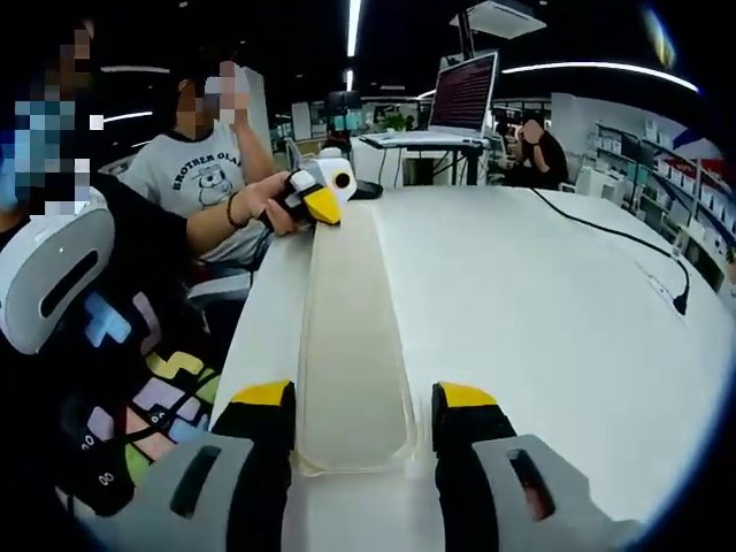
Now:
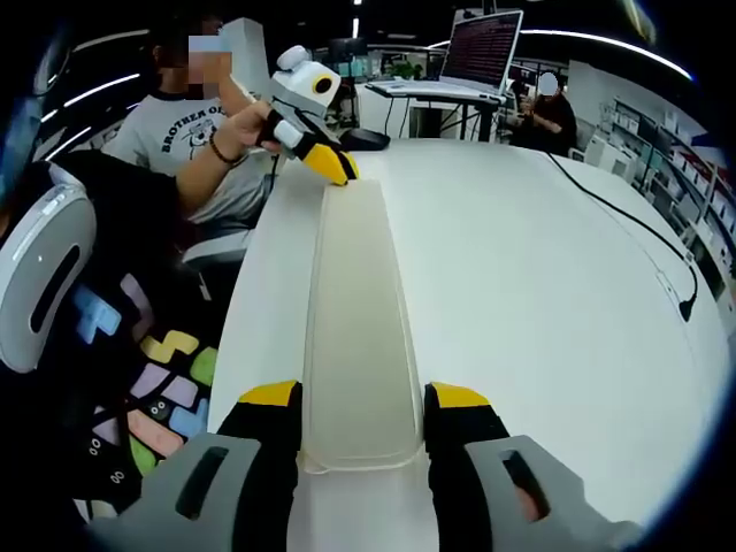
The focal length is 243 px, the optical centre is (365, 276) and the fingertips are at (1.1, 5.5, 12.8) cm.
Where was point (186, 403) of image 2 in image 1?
[188, 416]
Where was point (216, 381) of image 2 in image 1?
[217, 398]
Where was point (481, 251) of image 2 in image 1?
[470, 278]
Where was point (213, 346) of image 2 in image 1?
[217, 370]
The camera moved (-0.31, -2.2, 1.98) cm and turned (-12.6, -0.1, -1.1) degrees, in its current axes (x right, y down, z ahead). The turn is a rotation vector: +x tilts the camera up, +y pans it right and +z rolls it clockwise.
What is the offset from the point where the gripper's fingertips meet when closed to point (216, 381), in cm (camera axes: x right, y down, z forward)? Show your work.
In image 1: (217, 398)
Lens distortion: significant, but it mostly cancels in the depth
Without the rotation = (217, 398) rotated by (12.6, 0.1, 1.1) degrees = (227, 334)
Shift in y = 334 - 381 = -47 px
Pixels from centre = 334 - 276 = 58 px
Depth = (focal length * move down - pixels from centre * move ahead) / shift = (243 * (-2.2) - 58 * 1.98) / (-47) = (-534.6 - 114.84) / (-47) = -649.44 / (-47) = 13.8 cm
Right of the camera ≈ -10.6 cm
Down from the camera ≈ 7.5 cm
From the fingertips = (right, down, depth) - fingertips = (-10.6, 7.5, 13.8) - (1.1, 5.5, 12.8) = (-11.7, 2.0, 1.0) cm
If I closed now, would that point be between the fingertips? no
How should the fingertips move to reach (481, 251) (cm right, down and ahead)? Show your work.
In image 1: (470, 278)
Lens distortion: too large to triangulate
Depth by eye ≈ 20.6 cm
Right of the camera ≈ 10.8 cm
Down from the camera ≈ -2.3 cm
From the fingertips = (right, down, depth) - fingertips = (10.8, -2.3, 20.6) - (1.1, 5.5, 12.8) = (9.7, -7.8, 7.8) cm
If I closed now, would that point be between the fingertips? no
